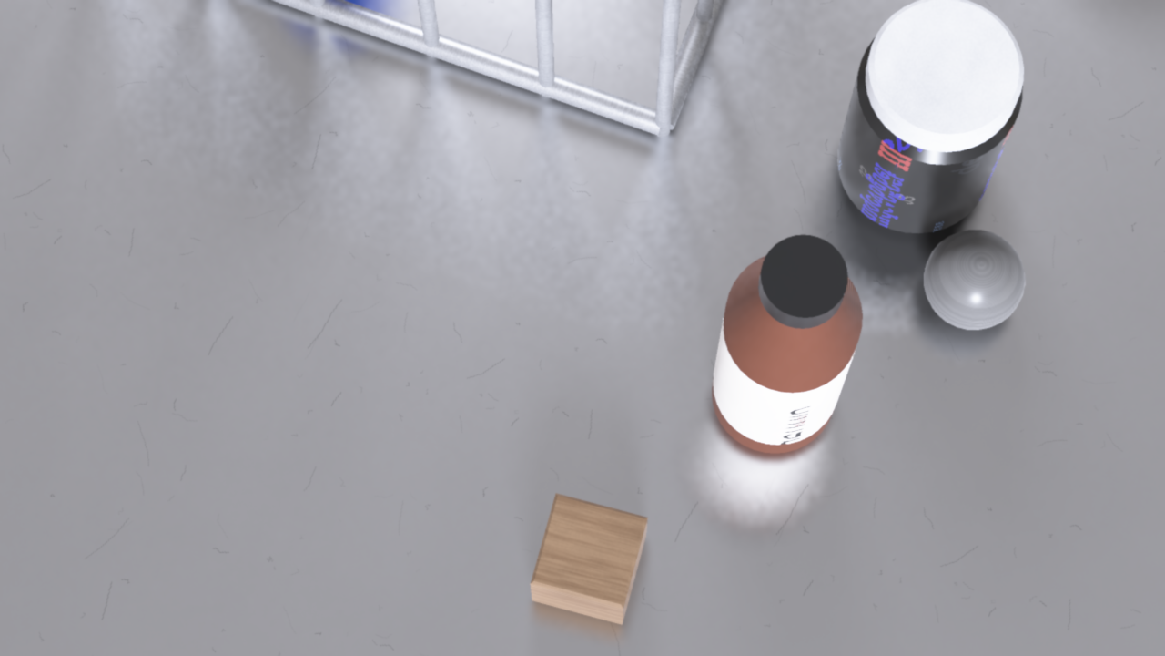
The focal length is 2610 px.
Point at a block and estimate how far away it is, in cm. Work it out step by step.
Location: (588, 558)
Edges: (574, 611), (602, 506)
Size in pixels = sqrt((602 - 574)^2 + (611 - 506)^2) = 109 px
Actual size ≈ 4.3 cm
Distance = focal length * actual size / size in pixels = 2610 * 4.3 / 109 = 103.0 cm
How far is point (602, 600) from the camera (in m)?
0.98
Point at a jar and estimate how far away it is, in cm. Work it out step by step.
Location: (930, 115)
Edges: (855, 83), (1004, 146)
Size in pixels = sqrt((1004 - 855)^2 + (146 - 83)^2) = 162 px
Actual size ≈ 6.1 cm
Distance = focal length * actual size / size in pixels = 2610 * 6.1 / 162 = 98.3 cm
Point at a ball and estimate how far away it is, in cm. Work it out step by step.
Location: (974, 279)
Edges: (924, 279), (1024, 279)
Size in pixels = 1024 - 924 = 100 px
Actual size ≈ 3.9 cm
Distance = focal length * actual size / size in pixels = 2610 * 3.9 / 100 = 101.8 cm
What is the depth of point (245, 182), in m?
1.07
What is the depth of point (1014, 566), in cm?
102.3
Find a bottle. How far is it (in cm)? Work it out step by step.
Location: (785, 345)
Edges: (722, 327), (851, 359)
Size in pixels = sqrt((851 - 722)^2 + (359 - 327)^2) = 133 px
Actual size ≈ 4.8 cm
Distance = focal length * actual size / size in pixels = 2610 * 4.8 / 133 = 94.2 cm
